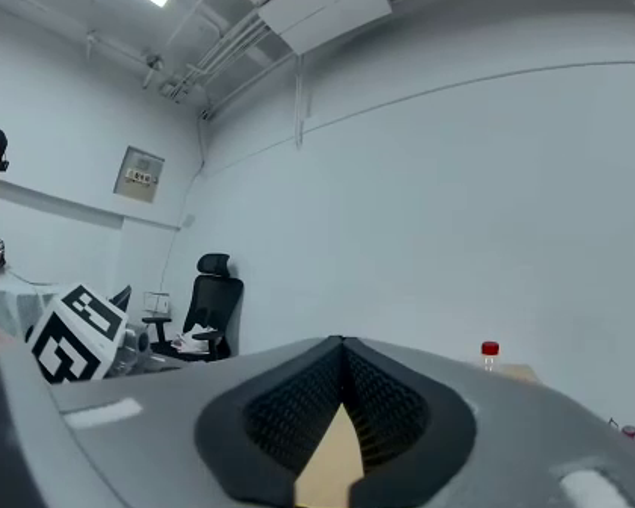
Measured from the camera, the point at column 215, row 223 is 2.03 m away.
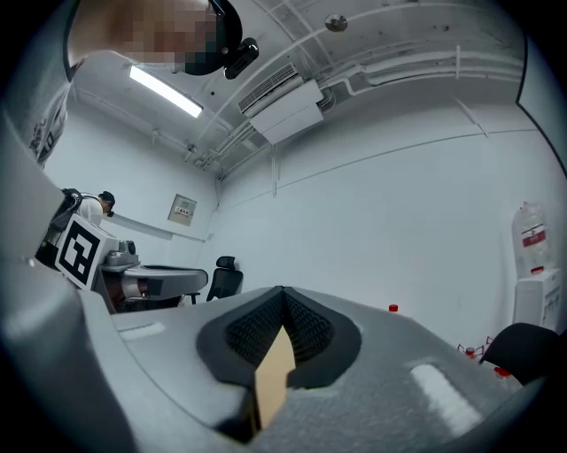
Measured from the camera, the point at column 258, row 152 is 2.16 m away.
